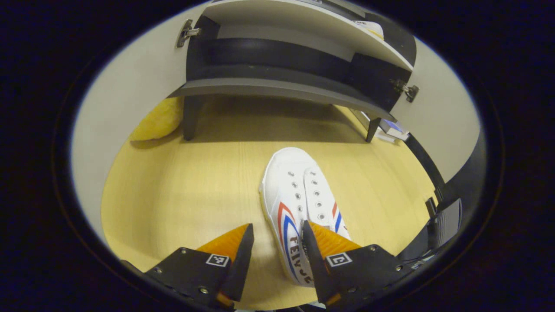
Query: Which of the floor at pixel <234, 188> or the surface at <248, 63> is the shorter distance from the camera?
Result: the floor at pixel <234, 188>
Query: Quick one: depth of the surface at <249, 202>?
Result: 17.8 cm
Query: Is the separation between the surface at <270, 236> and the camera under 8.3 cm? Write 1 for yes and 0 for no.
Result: 0
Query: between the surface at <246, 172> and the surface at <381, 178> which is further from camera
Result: the surface at <381, 178>
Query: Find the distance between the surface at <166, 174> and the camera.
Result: 17.2 cm
